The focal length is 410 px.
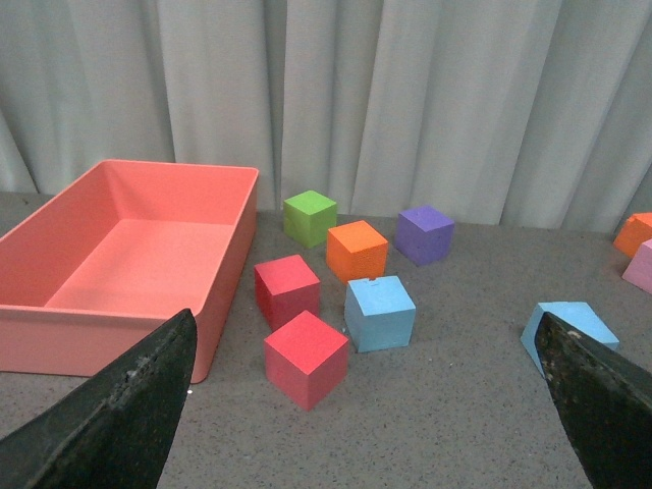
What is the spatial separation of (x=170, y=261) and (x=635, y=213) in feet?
2.417

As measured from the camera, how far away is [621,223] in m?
0.722

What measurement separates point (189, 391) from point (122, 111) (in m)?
0.472

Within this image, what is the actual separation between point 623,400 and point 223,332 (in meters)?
0.445

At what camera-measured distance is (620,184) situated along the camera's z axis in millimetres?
683

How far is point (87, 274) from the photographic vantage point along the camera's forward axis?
554 mm

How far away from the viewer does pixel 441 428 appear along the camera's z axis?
0.388m

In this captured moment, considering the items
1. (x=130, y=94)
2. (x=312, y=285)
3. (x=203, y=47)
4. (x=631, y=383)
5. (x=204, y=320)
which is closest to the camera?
(x=631, y=383)

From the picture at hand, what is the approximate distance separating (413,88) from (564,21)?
0.226m

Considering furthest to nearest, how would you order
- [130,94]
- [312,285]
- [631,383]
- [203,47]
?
[130,94] → [203,47] → [312,285] → [631,383]

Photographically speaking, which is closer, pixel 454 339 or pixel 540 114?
pixel 454 339

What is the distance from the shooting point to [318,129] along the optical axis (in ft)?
2.108

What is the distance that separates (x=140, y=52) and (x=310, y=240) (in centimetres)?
38.4

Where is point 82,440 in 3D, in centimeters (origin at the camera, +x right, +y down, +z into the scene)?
(-3.6, 2.9, 6.0)

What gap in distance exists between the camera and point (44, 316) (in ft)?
1.160

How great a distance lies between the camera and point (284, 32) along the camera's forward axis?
59.1 centimetres

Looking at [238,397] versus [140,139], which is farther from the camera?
[140,139]

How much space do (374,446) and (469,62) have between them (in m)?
0.526

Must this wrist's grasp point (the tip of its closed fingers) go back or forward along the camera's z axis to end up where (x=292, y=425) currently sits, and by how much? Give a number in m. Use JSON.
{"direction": "forward", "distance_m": 0.281}

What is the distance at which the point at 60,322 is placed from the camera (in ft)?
1.174

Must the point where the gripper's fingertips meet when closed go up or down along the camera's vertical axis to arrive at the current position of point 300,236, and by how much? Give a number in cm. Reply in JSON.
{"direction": "up", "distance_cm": 4.0}

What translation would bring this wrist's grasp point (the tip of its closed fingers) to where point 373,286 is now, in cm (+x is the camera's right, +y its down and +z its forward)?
(4.5, 2.3, 36.7)

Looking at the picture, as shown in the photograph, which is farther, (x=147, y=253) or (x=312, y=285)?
(x=147, y=253)

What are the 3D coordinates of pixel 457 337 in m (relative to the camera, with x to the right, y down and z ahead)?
(0.160, 0.105, 0.491)

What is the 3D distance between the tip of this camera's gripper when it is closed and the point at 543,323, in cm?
4.3

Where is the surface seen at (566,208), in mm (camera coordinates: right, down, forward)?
(419, -73, 700)

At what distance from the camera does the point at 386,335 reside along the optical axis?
0.454 m
